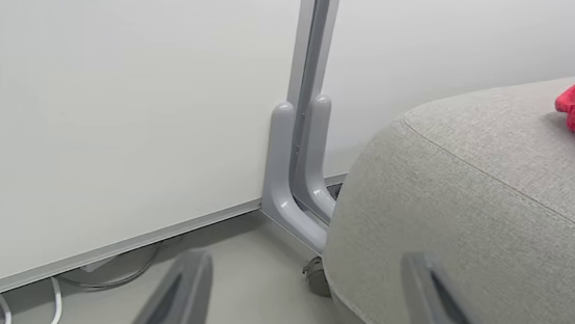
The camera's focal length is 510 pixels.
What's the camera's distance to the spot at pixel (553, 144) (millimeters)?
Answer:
450 mm
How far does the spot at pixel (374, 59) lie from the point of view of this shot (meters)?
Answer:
0.832 m
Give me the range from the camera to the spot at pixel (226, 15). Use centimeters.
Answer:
63.3 cm
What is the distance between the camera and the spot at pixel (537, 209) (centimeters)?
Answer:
39.6 cm
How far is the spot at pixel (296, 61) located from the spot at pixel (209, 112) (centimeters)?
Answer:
14.9 cm
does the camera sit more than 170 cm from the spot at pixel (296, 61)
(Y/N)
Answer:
N
